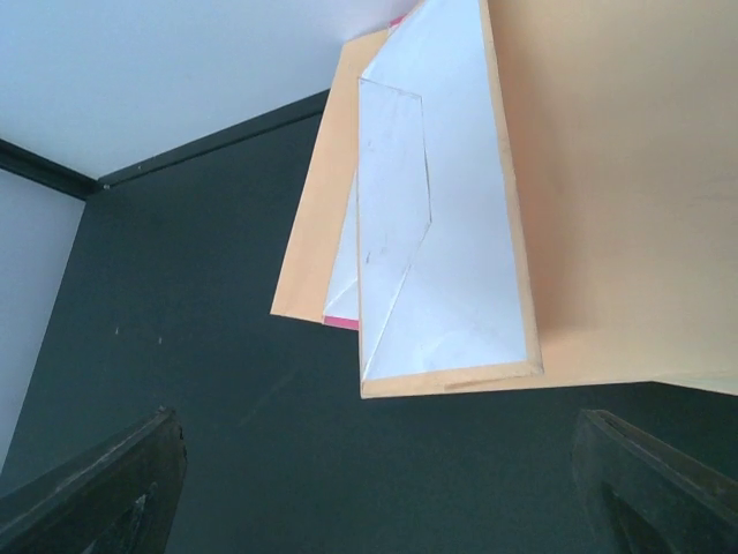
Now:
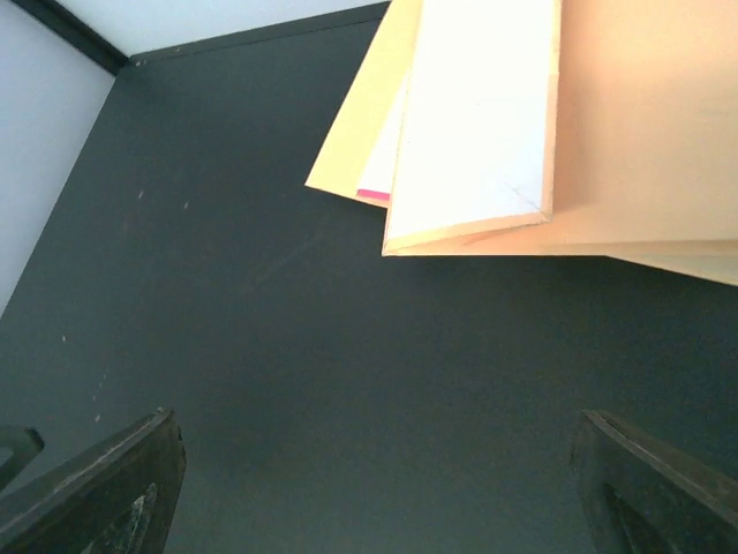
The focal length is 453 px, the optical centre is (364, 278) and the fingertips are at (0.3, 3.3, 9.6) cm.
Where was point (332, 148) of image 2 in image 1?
[291, 270]
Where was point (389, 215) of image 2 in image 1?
[361, 353]
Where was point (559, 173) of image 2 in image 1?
[541, 304]
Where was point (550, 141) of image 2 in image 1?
[523, 278]
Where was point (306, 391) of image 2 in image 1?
out of view
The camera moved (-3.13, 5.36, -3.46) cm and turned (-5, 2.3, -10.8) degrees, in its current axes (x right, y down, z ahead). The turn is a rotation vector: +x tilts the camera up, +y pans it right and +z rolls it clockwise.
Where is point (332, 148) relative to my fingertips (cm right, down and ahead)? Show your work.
Same point in image 1: (291, 270)
Lens distortion: small
Corrected for the turn = (291, 270) rotated by (5, -2.3, 10.8) degrees = (278, 215)
Parallax in y = 215 - 148 = 67 px
Pixels from centre = 215 - 278 = -63 px
Depth = (focal length * move down - pixels from centre * move ahead) / parallax = (453 * 5.36 - (-63) * (-3.46)) / 67 = (2428.08 - 217.98) / 67 = 2210.1 / 67 = 33.0 cm
Right of the camera = (x - centre x) * depth / focal length = (332 - 364) * 33.0 / 453 = -2.3 cm
Down from the camera = (y - centre y) * depth / focal length = (148 - 278) * 33.0 / 453 = -9.5 cm
Offset = (right, down, depth) - fingertips = (-2.3, -9.5, 33.0) - (0.3, 3.3, 9.6) = (-2.6, -12.8, 23.4) cm
Is that point where the fingertips would close? no
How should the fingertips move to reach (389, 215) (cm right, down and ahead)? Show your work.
Same point in image 1: (361, 353)
Lens distortion: small
Corrected for the turn = (361, 353) rotated by (5, -2.3, 10.8) degrees = (333, 310)
Parallax in y = 310 - 215 = 95 px
Pixels from centre = 310 - 278 = 32 px
Depth = (focal length * move down - pixels from centre * move ahead) / parallax = (453 * 5.36 - 32 * (-3.46)) / 95 = (2428.08 - (-110.72)) / 95 = 2538.8 / 95 = 26.7 cm
Right of the camera = (x - centre x) * depth / focal length = (389 - 364) * 26.7 / 453 = 1.5 cm
Down from the camera = (y - centre y) * depth / focal length = (215 - 278) * 26.7 / 453 = -3.7 cm
Offset = (right, down, depth) - fingertips = (1.5, -3.7, 26.7) - (0.3, 3.3, 9.6) = (1.2, -7.0, 17.1) cm
Is that point where the fingertips would close? no
